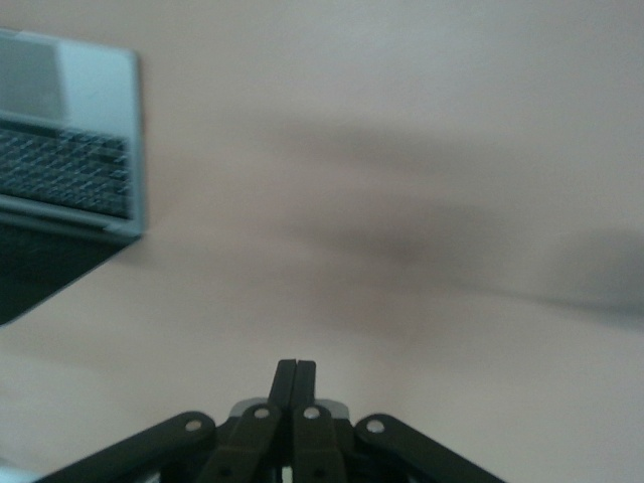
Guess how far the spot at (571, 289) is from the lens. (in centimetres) 45.2 cm.
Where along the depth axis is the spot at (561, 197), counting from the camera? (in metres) Around 0.410 m.
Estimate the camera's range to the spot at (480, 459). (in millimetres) It's roughly 582 mm from the lens.
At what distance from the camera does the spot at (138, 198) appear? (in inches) I'd estimate 18.3 in.
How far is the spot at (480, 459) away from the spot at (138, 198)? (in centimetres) Somewhere around 60.7 cm.
